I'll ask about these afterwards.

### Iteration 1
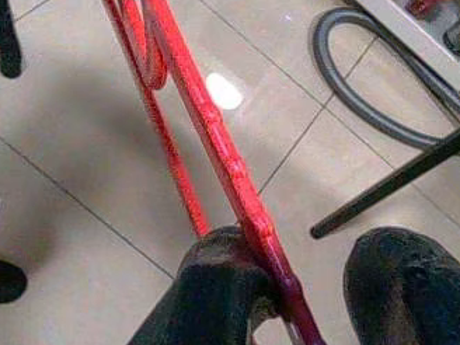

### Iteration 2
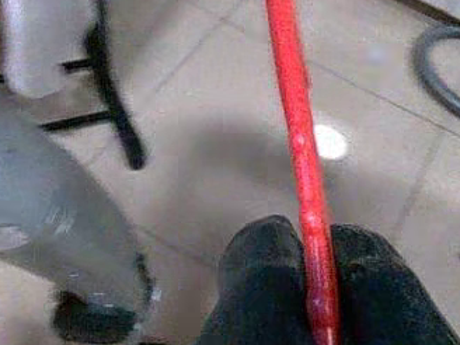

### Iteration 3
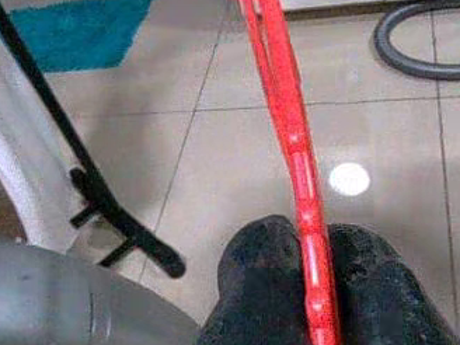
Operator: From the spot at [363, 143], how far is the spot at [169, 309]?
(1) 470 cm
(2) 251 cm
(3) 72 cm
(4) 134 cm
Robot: (3)
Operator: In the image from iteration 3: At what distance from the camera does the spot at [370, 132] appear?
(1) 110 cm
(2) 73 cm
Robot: (1)
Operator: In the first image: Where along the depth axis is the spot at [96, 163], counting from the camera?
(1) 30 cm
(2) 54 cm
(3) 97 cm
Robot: (3)
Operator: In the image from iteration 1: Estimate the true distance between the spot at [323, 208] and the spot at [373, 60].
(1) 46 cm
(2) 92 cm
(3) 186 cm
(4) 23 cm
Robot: (1)
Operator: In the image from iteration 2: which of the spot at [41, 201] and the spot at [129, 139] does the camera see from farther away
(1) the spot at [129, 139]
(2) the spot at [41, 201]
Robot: (1)
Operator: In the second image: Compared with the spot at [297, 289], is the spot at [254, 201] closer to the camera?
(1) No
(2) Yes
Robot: (1)
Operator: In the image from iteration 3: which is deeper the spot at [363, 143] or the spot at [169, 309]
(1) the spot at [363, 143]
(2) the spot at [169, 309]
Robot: (1)
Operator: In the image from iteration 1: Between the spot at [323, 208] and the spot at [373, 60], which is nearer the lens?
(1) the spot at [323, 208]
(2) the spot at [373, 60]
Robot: (1)
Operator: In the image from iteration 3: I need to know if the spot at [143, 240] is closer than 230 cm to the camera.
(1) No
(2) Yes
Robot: (2)
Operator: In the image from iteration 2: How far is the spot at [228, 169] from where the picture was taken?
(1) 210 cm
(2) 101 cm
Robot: (2)
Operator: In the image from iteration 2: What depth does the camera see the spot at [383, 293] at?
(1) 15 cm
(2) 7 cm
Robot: (2)
